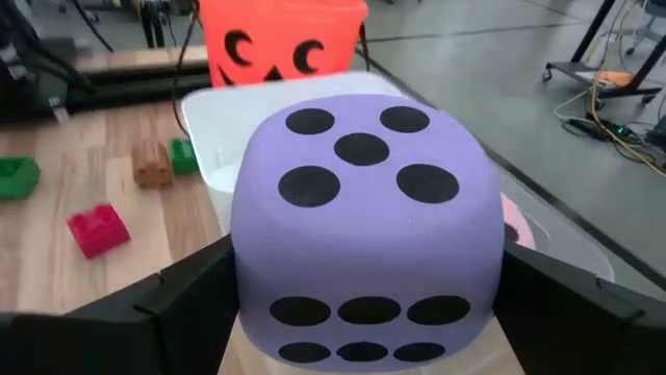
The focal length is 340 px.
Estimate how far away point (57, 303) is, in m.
0.229
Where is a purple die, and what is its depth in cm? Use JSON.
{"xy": [363, 225], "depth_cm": 8.1}
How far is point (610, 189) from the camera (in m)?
1.853
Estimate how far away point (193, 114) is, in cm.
27.5
